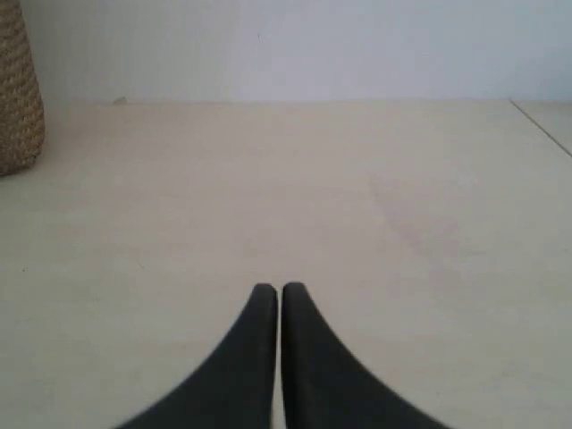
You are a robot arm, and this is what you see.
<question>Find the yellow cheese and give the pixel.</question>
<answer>Not in this picture</answer>
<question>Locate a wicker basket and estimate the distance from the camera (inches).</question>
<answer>[19, 97], 19.0in</answer>
